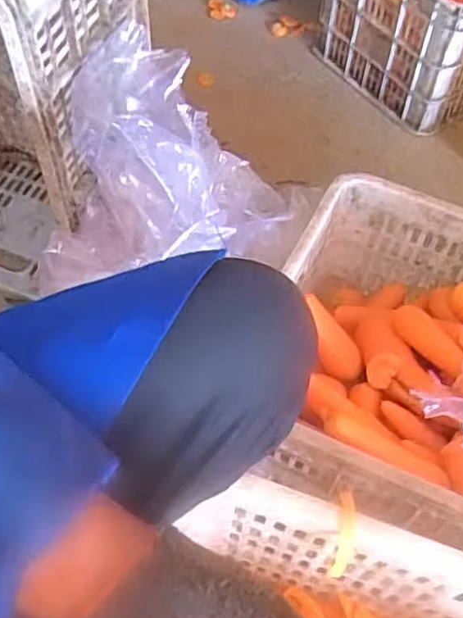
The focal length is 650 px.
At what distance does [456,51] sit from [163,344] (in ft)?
3.063

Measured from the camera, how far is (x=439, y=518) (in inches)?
23.22

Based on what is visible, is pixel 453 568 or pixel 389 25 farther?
pixel 389 25

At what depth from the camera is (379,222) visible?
81.3 centimetres

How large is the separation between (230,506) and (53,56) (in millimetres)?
494

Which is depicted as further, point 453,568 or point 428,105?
point 428,105

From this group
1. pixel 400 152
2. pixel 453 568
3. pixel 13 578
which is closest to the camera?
pixel 13 578

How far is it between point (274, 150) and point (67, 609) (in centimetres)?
110.8

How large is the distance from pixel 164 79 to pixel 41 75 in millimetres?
124

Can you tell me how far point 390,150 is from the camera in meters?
1.239

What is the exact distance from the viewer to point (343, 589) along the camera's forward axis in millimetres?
629

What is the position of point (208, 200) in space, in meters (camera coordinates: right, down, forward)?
(-0.023, -0.114, 0.685)

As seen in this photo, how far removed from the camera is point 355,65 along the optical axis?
1.280 metres

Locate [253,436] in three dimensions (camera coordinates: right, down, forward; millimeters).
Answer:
(15, 86, 435)

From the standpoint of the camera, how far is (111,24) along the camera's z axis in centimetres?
76.9

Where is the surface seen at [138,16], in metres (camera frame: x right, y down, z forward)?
(-0.112, -0.356, 0.805)

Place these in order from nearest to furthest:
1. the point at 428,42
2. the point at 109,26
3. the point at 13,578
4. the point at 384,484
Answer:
the point at 13,578
the point at 384,484
the point at 109,26
the point at 428,42

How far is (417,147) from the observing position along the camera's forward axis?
1221 mm

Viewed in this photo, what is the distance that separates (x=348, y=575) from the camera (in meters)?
0.592

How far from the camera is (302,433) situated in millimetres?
584

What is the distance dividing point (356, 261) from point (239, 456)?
49.9cm

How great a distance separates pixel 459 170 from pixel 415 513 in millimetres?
804

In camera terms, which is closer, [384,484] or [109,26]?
[384,484]
